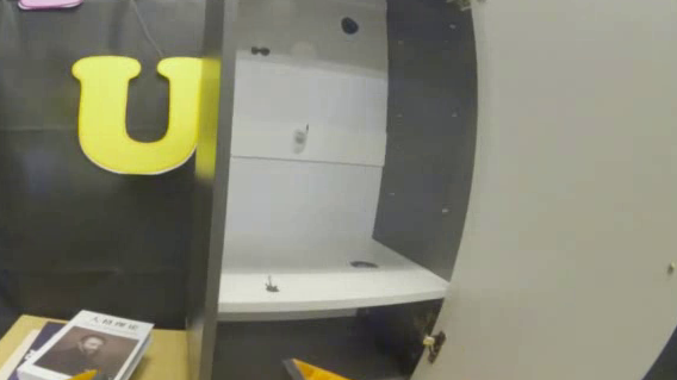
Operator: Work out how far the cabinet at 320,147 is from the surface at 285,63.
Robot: 202 mm
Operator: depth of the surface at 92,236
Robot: 784 mm
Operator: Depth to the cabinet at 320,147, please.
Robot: 769 mm
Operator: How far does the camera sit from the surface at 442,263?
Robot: 623 mm
